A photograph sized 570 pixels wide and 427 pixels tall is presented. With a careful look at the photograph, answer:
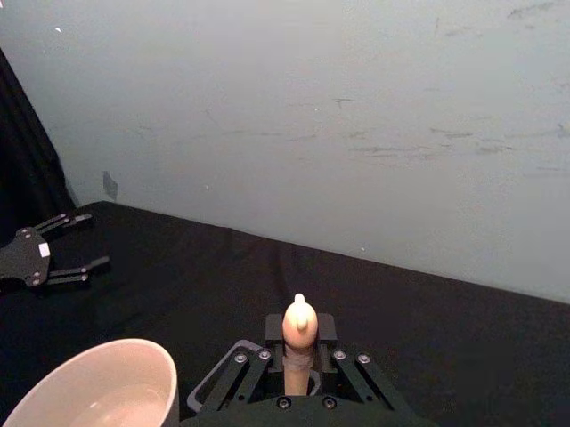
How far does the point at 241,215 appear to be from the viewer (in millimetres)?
608

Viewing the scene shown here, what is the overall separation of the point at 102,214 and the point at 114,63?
341mm

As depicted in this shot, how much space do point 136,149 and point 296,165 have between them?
1.218ft

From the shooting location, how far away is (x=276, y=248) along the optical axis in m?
0.548

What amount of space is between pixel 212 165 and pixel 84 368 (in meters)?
0.360

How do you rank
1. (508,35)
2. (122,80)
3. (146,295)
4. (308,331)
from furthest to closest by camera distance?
(122,80) > (146,295) > (508,35) > (308,331)

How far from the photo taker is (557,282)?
372mm

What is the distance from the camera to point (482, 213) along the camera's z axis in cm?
38.1

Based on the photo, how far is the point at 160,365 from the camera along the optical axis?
305 mm

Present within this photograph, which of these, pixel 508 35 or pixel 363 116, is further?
pixel 363 116

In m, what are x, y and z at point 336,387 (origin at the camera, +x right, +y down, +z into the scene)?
(0.020, 0.065, 0.131)

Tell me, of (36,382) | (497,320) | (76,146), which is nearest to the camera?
(497,320)

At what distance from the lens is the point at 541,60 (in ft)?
0.966

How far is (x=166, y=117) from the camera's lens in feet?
1.961

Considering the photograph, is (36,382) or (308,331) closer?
(308,331)

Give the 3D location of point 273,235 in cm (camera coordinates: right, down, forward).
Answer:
(-1.5, 3.6, 58.4)

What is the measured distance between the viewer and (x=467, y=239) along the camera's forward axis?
40.4 cm

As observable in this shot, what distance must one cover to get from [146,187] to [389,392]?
0.710 meters

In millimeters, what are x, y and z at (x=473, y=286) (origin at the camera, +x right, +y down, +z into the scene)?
(223, 86, 408)

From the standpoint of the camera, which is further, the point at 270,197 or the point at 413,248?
the point at 270,197

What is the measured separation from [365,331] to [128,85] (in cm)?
55.7

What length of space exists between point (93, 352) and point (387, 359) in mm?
278

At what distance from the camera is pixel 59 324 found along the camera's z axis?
1.543 feet
